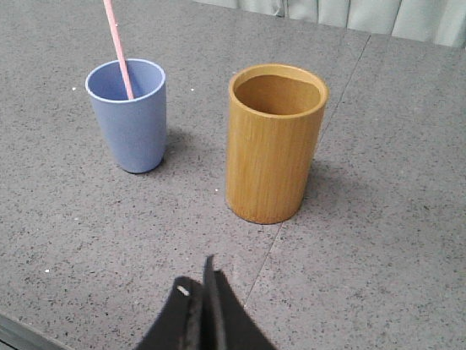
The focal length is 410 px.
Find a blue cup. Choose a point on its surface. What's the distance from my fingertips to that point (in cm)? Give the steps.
Where the fingertips would meet: pixel (203, 307), depth ~ 11.7 cm
Blue cup: pixel (132, 124), depth ~ 40.6 cm
Ahead = object depth - fingertip depth = 40.6 - 11.7 = 28.9 cm
Right of the fingertips ~ -6.2 cm
Down from the fingertips ~ -9.9 cm
Total distance = sqrt(ahead**2 + right**2 + down**2) = sqrt(28.9**2 + (-6.2)**2 + (-9.9)**2) = 31.2 cm
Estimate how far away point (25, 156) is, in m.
0.499
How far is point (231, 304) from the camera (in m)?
0.094
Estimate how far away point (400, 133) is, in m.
0.506
